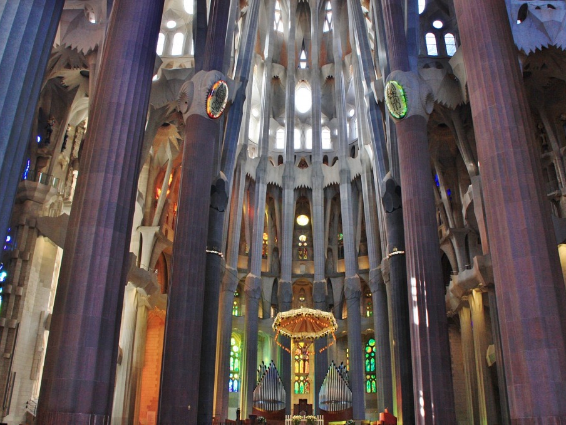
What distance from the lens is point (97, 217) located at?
32.6 feet

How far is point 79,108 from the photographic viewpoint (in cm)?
1889

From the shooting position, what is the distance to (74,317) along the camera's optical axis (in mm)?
9203

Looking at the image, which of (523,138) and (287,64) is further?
(287,64)

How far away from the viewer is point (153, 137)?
784 inches

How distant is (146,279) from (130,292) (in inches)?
30.9

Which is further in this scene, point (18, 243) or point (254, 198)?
point (254, 198)

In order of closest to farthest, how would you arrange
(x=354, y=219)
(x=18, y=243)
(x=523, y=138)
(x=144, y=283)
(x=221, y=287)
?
(x=523, y=138) < (x=18, y=243) < (x=144, y=283) < (x=221, y=287) < (x=354, y=219)

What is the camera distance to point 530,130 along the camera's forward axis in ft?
31.7

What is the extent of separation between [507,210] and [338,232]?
81.2 feet

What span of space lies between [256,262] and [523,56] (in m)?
17.5

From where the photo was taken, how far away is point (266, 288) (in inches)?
1248

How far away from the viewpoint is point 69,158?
18906 mm

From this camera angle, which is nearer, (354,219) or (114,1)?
(114,1)

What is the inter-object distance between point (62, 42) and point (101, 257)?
876 cm

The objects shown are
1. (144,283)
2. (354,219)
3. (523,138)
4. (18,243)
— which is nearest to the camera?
(523,138)

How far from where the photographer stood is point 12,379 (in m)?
15.2

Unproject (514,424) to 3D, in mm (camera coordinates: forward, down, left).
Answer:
(8234, 3308, -3621)

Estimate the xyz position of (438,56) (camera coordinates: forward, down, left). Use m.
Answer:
(21.36, -6.34, -6.32)

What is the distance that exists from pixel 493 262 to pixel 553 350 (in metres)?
1.74

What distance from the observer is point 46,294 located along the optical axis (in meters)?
17.2

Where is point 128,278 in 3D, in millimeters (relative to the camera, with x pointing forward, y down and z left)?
(19969, 2484, 5859)

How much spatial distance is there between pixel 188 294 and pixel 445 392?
7.33 meters
